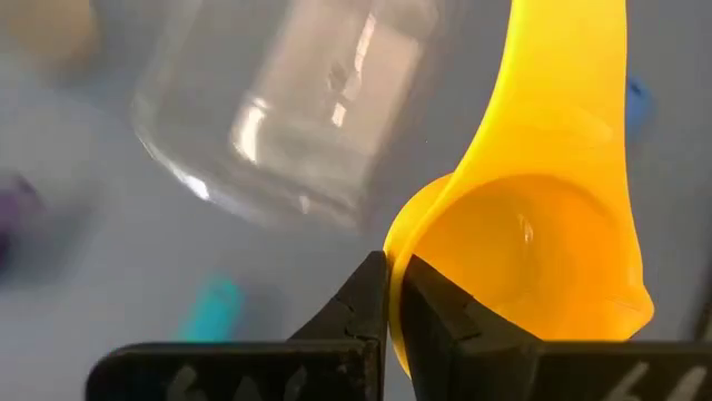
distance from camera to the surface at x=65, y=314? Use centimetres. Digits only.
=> 32.0
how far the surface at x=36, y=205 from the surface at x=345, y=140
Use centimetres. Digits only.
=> 29.0
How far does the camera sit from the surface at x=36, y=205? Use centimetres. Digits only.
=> 32.7
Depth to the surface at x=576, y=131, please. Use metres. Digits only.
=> 0.086
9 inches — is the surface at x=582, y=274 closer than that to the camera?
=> Yep
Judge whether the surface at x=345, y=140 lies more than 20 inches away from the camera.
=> Nope
